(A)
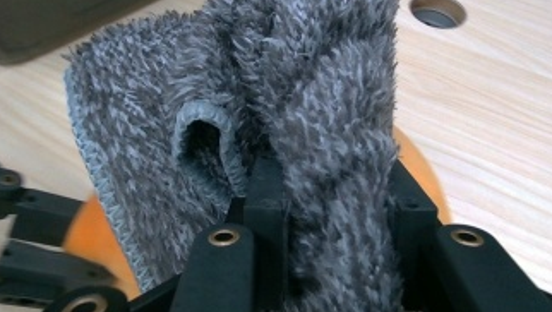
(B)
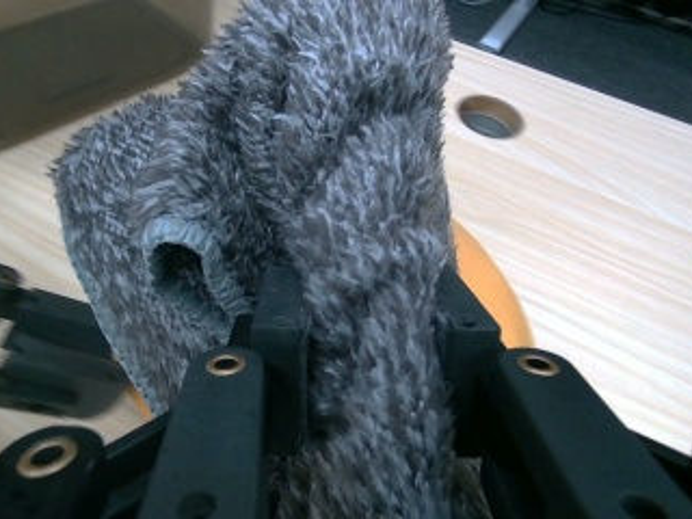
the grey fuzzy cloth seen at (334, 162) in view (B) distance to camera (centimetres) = 8.6
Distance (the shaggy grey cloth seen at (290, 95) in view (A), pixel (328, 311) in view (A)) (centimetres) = 4.7
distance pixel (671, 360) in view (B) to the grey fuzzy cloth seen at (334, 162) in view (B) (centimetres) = 25.0
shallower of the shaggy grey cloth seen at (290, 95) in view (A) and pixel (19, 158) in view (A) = shaggy grey cloth seen at (290, 95) in view (A)
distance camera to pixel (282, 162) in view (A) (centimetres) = 8.6
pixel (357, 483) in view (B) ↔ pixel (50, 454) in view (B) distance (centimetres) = 4.3
